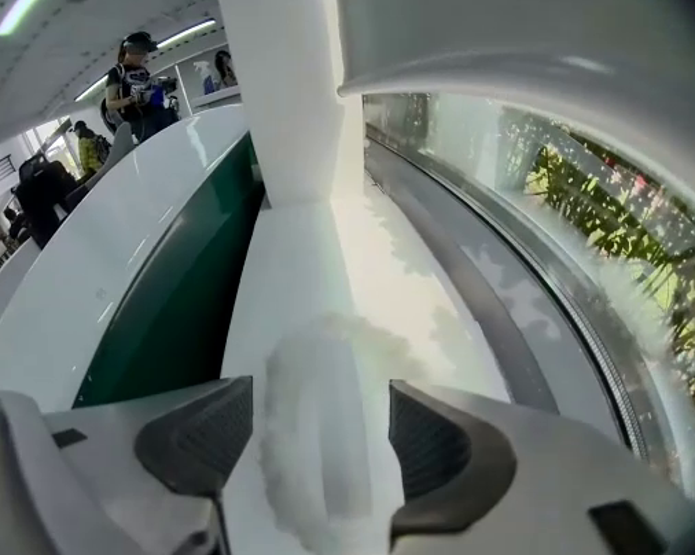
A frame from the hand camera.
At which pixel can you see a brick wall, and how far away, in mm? no brick wall in view
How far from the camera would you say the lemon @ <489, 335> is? not in frame
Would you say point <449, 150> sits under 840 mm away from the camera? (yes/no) yes
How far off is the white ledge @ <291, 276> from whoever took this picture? around 256 mm
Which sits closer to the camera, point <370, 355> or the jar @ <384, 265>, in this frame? not visible
